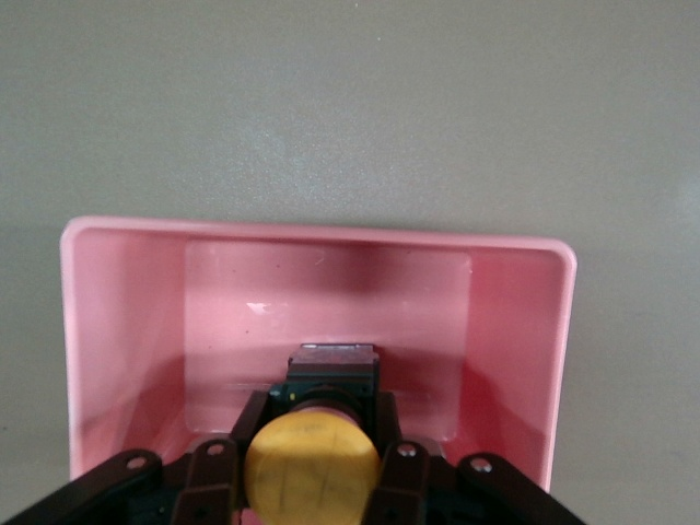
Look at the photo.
> In this picture, how far from the camera is the round yellow-capped push-button @ 311,465, in centimetres? No need to be exact. Just the number.
11
> Camera-to-point at 255,331 range, in centimetres? No need to be exact. Just the number.
19
> Is the point at 618,473 or the point at 70,364 the nearer one?
point at 70,364
> The point at 618,473 to the round yellow-capped push-button @ 311,465, how far, in centimetres? No need to be exact. Just the number.
17
> How far is the point at 255,331 to the point at 658,102, in centimetres? No need to be exact. Just the number.
20
> What depth would a depth sensor at the camera report for the point at 658,102, in centimetres? No need to be exact. Just the number.
18
